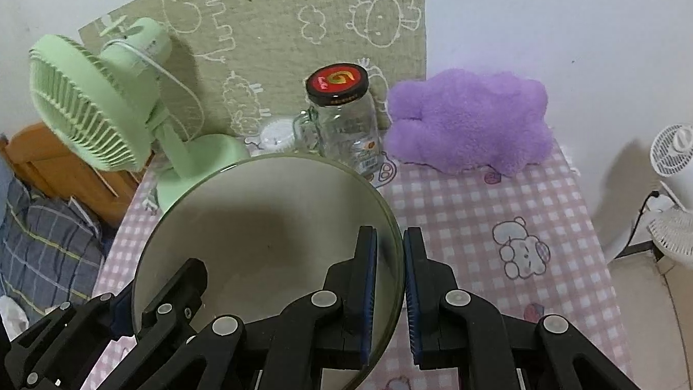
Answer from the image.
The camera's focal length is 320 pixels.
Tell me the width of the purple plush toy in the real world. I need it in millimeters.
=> The purple plush toy: about 123 mm.
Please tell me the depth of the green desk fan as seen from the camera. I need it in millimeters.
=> About 222 mm.
